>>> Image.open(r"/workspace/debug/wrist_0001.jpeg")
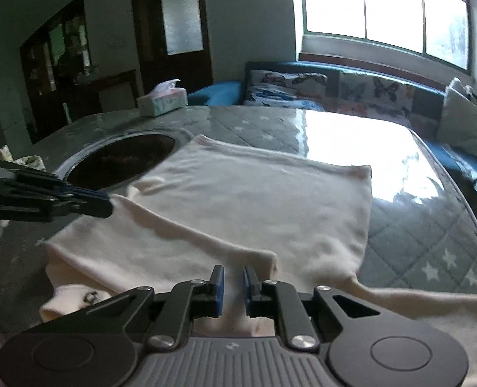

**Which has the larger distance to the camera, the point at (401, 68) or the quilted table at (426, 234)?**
point at (401, 68)

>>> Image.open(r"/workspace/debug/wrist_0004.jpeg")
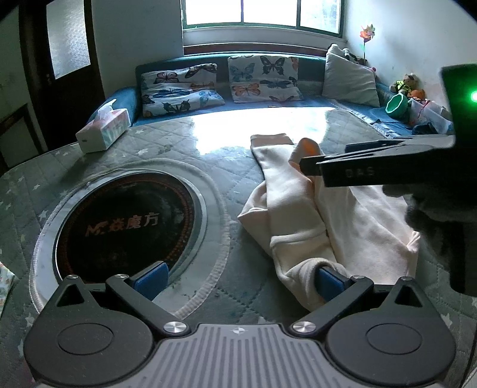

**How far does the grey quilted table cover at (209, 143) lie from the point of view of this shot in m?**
0.41

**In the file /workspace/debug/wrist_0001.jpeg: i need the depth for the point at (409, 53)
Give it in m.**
1.73

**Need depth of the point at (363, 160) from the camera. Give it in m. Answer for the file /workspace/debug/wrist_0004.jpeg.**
0.13

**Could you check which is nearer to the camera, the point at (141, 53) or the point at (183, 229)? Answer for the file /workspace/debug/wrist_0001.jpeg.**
point at (183, 229)

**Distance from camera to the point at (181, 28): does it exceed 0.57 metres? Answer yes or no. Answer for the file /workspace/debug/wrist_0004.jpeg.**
Yes.

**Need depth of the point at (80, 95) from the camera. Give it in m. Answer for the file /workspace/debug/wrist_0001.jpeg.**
2.52

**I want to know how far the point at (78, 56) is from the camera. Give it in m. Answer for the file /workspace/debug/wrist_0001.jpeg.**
2.46

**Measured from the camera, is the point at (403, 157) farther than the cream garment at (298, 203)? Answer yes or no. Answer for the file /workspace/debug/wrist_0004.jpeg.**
No.

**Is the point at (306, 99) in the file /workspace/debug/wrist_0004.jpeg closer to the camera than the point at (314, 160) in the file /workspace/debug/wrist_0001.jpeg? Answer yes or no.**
No.

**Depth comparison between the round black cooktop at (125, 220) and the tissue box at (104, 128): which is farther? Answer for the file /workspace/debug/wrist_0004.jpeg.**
tissue box

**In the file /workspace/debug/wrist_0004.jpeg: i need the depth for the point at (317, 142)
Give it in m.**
0.42

